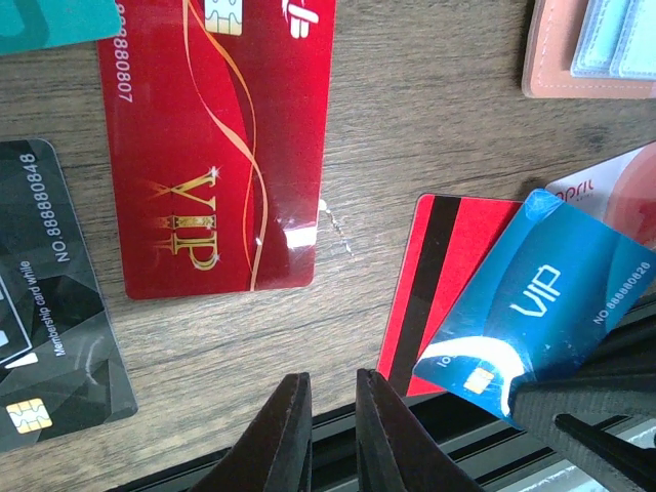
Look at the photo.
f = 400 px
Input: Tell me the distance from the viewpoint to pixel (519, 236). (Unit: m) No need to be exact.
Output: 0.15m
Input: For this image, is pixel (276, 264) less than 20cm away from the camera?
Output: yes
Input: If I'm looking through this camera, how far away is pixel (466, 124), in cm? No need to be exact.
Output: 13cm
